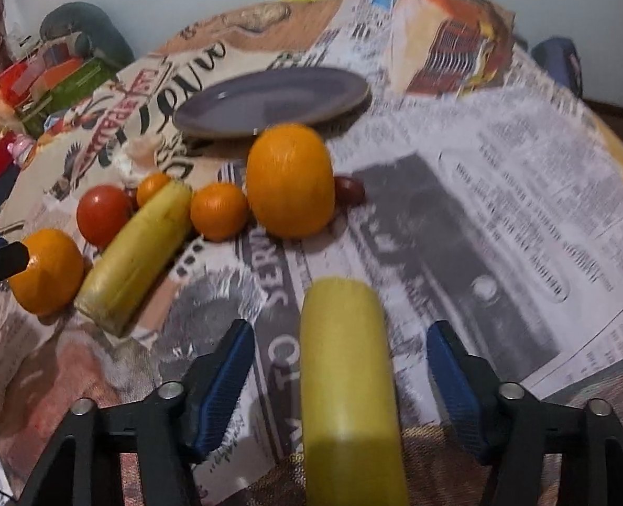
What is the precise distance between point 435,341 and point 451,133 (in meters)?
0.188

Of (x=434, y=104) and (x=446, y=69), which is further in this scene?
(x=446, y=69)

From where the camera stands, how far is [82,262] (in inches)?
7.78

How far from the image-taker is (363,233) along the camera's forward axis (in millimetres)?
185

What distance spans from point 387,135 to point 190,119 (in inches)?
7.39

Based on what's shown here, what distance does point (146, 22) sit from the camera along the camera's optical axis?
108.6 cm

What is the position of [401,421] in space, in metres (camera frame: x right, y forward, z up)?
(0.037, 0.122, -0.073)

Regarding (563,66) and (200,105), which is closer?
(200,105)

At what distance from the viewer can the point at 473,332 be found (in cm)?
13.5

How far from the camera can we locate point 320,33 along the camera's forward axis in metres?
0.429

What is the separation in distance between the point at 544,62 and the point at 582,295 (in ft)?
4.314

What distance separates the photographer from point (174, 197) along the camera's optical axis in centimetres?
19.2

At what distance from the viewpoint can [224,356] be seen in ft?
0.295

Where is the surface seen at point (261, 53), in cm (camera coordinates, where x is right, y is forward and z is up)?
(-8.1, 42.1, 30.0)

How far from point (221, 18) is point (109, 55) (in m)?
1.150

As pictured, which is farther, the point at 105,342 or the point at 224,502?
the point at 105,342

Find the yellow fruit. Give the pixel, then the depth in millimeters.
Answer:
(351, 404), 103 millimeters

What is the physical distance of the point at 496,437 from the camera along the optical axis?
0.185ft
